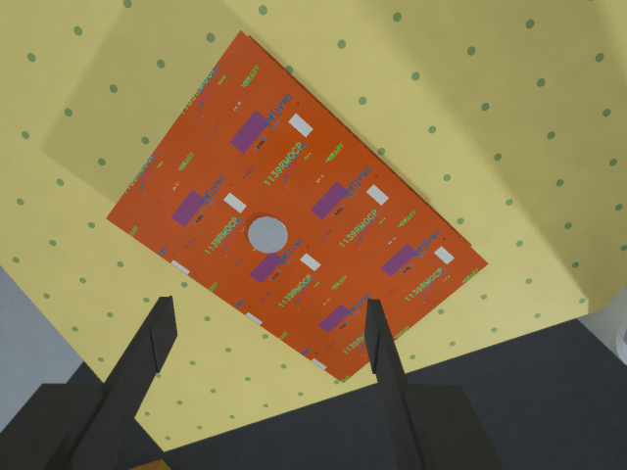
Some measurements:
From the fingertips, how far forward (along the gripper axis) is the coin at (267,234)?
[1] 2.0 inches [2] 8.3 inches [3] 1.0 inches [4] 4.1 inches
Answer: 4
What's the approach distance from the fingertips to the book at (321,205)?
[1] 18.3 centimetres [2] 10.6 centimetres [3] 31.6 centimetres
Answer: 2
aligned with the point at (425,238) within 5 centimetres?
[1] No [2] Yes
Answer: 1
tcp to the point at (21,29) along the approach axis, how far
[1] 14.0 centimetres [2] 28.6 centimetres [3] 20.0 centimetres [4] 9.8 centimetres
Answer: 1
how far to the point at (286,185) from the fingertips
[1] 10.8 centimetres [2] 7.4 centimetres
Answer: 1
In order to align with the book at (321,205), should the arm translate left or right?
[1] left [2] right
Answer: 2
